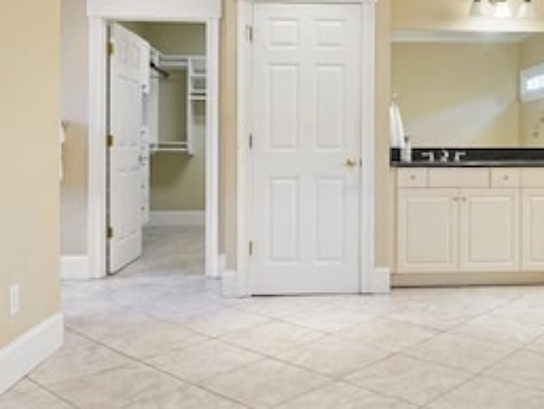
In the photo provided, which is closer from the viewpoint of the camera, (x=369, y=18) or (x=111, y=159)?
(x=369, y=18)

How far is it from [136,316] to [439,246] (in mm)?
2100

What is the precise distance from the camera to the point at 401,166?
12.9 ft

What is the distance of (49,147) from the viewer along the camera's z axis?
9.71 ft

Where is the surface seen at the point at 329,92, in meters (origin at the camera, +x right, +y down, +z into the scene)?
(0.42, -0.80, 3.81)

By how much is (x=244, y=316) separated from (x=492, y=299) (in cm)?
167

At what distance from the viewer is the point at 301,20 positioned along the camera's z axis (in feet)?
12.3

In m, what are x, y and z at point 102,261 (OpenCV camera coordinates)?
(-1.29, 0.42, 4.66)

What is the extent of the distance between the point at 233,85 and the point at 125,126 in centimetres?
153

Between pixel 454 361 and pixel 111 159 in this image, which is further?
pixel 111 159

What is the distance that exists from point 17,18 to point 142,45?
298 centimetres

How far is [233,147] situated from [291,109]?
480 mm

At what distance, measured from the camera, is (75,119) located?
455cm

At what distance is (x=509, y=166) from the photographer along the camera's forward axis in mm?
3881

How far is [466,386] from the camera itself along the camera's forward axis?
2.43 m

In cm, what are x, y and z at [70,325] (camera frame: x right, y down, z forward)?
(-113, 68, 348)

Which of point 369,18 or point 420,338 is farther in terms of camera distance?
point 369,18

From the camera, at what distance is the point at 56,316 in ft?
10.1

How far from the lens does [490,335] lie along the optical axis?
119 inches

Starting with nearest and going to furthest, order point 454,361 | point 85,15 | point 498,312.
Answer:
point 454,361, point 498,312, point 85,15

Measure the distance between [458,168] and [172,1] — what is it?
256cm

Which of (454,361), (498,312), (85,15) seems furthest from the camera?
(85,15)

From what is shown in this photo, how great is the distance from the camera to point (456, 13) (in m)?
4.29
